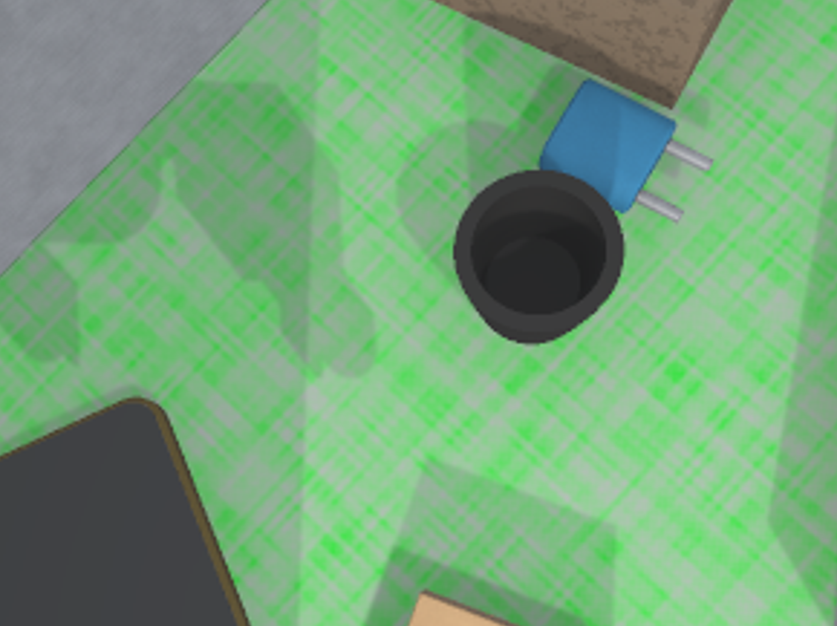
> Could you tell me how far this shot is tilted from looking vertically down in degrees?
15
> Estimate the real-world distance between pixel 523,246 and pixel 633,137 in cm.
5
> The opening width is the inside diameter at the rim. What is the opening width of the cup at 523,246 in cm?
4
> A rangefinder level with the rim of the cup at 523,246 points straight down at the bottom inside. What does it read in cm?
3
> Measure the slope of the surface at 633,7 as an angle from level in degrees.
89
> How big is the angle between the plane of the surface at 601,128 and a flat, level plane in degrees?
0
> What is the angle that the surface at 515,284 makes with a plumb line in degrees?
90
